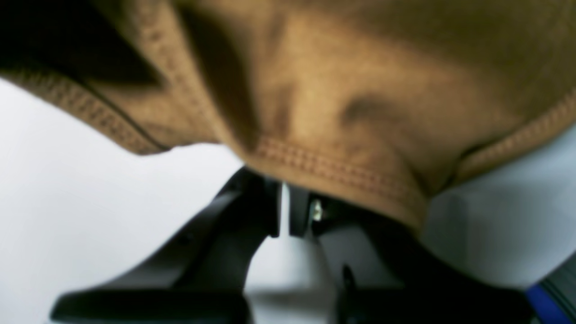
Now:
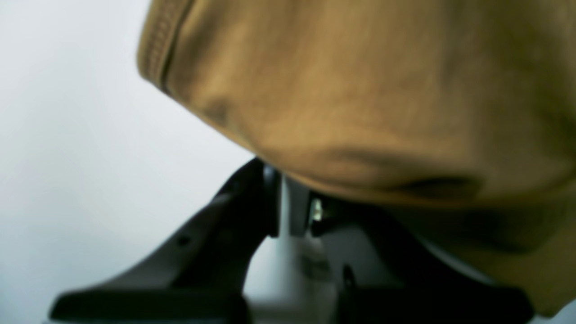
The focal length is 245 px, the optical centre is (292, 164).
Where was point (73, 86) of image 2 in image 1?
out of view
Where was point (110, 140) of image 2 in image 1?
out of view
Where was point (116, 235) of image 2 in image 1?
out of view
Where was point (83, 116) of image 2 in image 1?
out of view
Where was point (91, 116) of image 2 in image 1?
out of view
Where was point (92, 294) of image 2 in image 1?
on the gripper
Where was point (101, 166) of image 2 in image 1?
out of view
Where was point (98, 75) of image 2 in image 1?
out of view
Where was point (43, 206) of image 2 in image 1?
out of view
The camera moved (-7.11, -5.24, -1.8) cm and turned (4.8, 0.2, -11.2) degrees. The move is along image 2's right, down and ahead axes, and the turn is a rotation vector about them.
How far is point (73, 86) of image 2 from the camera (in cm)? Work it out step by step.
Same point in image 1: out of view, so can't triangulate
Depth ≈ 11.7 cm
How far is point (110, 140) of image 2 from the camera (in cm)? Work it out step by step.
Same point in image 1: out of view, so can't triangulate
Depth ≈ 11.9 cm
